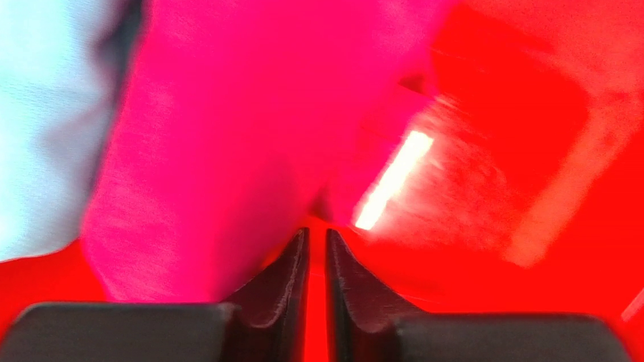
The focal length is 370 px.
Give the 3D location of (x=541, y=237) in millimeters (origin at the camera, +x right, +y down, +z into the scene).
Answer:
(110, 29, 184)

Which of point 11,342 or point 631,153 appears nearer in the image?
point 11,342

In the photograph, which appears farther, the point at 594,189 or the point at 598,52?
the point at 594,189

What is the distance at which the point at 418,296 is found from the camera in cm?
19.1

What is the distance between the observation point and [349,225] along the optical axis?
17.3 centimetres

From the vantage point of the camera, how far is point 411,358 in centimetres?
3.9

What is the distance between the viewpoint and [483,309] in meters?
0.20

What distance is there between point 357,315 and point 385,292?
20mm

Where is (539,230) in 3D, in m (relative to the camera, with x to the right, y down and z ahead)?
(0.108, 0.025, 0.183)

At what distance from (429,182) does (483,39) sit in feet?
0.20

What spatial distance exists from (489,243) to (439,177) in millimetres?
48

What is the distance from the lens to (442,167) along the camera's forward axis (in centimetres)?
16.7

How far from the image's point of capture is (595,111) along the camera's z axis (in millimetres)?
161

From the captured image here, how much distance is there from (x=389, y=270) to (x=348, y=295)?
10.8cm

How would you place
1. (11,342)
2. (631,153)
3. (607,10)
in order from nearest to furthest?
(11,342) → (607,10) → (631,153)

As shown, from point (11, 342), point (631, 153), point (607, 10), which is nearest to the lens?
point (11, 342)

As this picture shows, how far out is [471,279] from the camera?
19.1 cm

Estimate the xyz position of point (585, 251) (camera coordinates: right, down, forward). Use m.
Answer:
(0.136, 0.037, 0.189)

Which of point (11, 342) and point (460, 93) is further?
point (460, 93)

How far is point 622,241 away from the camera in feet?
0.62

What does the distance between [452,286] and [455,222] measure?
0.04 metres

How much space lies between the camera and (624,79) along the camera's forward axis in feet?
0.51

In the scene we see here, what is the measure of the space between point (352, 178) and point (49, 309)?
0.14 metres
